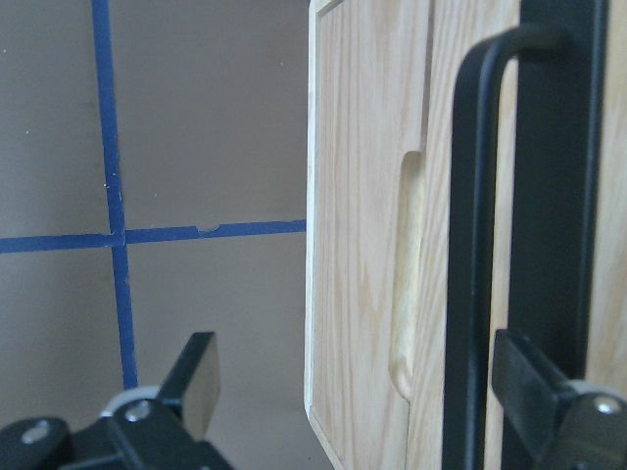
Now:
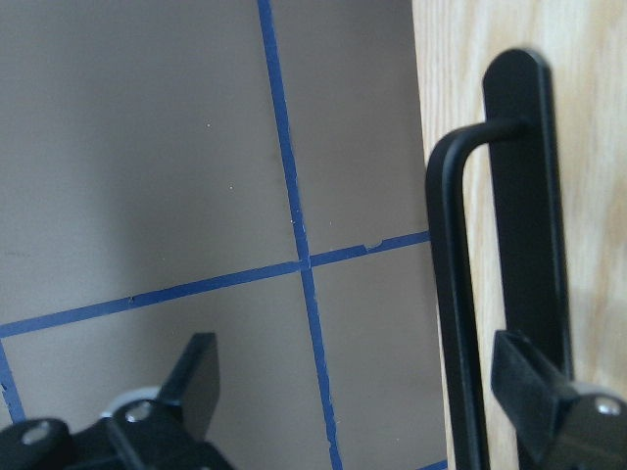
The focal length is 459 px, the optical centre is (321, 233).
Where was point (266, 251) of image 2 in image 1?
[69, 216]
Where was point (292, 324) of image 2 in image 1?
[95, 309]
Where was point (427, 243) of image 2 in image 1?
[274, 235]
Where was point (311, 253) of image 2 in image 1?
[127, 226]
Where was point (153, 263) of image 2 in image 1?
out of view
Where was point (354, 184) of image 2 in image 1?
[190, 154]
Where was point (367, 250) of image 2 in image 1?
[200, 233]
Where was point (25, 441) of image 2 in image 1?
on the gripper
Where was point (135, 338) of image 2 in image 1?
out of view
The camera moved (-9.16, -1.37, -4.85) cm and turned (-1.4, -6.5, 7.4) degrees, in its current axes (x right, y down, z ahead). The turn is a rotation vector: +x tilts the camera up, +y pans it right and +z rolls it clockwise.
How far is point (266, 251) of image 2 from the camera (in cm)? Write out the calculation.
Same point in image 1: (69, 216)
Lens distortion: small
With the camera's turn undone = (69, 216) rotated by (1.4, 6.5, -7.4) degrees = (132, 234)
Shift in x = 132 − 266 = -134 px
Pixels from centre = 132 − 321 = -189 px
Depth = (focal length × move right − pixels from centre × move ahead) ÷ shift = (459 × (-9.16) − (-189) × (-4.85)) ÷ (-134) = (-4204.44 − 916.65) ÷ (-134) = -5121.09 ÷ (-134) = 38.2 cm
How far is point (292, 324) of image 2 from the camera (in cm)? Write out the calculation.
Same point in image 1: (95, 309)
Lens distortion: small
With the camera's turn undone = (95, 309) rotated by (1.4, 6.5, -7.4) degrees = (167, 318)
Shift in x = 167 − 292 = -125 px
Pixels from centre = 167 − 321 = -154 px
Depth = (focal length × move right − pixels from centre × move ahead) ÷ shift = (459 × (-9.16) − (-154) × (-4.85)) ÷ (-125) = (-4204.44 − 746.9) ÷ (-125) = -4951.34 ÷ (-125) = 39.6 cm
